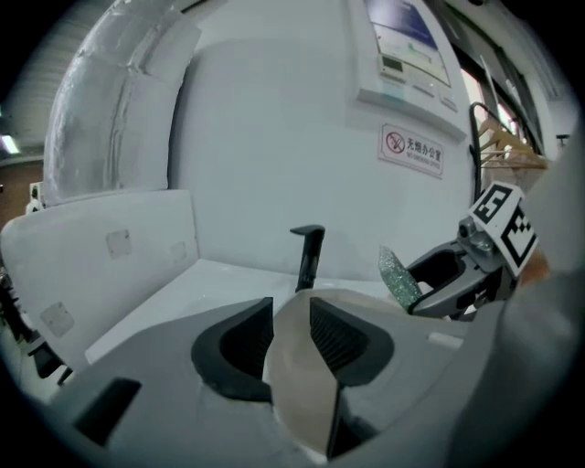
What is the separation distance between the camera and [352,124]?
1.016ft

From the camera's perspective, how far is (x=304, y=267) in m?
0.30

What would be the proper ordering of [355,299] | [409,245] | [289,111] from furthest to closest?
[409,245]
[289,111]
[355,299]

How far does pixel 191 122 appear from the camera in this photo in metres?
0.34

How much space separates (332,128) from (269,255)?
41.4 centimetres

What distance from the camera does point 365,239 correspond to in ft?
1.25

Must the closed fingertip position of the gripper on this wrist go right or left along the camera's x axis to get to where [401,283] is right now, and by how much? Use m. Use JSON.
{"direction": "right", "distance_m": 0.118}

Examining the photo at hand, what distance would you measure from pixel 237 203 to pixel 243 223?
6.4 centimetres

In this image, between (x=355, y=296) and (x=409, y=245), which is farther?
(x=409, y=245)

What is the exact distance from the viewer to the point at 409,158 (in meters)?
0.31

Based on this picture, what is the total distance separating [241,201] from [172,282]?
12.07 inches

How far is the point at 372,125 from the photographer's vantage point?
0.991 feet

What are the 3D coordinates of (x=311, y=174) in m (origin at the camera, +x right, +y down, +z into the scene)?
(0.050, -0.156, 0.358)

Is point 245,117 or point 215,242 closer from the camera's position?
point 245,117

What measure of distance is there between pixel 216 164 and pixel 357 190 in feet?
1.41

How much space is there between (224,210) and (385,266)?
0.43m

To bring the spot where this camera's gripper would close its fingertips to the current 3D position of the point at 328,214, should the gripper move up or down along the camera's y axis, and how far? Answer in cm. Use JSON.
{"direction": "up", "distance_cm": 10.1}

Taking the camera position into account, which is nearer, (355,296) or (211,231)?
(355,296)

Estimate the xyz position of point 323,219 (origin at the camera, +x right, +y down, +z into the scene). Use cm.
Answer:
(8.5, -3.3, 38.2)

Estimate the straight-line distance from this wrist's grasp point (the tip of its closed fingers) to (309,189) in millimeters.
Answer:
310

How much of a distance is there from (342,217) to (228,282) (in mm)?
369

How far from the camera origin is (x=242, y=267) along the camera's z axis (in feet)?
1.37

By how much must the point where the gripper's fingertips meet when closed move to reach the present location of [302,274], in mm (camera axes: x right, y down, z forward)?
(13, 46, 198)

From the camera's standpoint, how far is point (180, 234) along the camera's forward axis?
1.200 ft

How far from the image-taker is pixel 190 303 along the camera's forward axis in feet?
0.86

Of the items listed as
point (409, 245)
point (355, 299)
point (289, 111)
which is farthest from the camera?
point (409, 245)

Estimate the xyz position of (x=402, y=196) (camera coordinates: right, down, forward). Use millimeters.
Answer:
(329, -103, 344)
